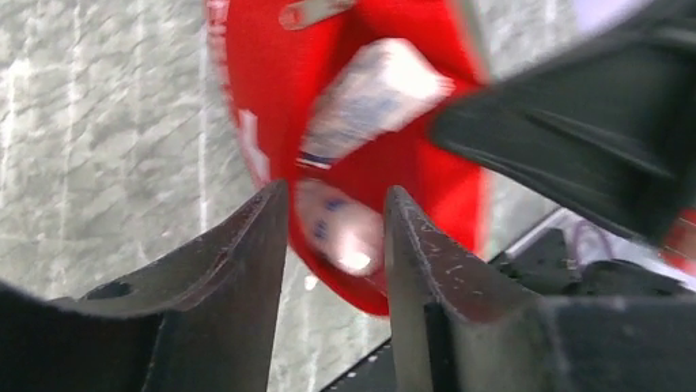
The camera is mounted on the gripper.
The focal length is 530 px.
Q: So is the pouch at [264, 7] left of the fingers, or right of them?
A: Left.
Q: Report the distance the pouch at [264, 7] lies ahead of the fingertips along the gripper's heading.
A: Roughly 82 millimetres.
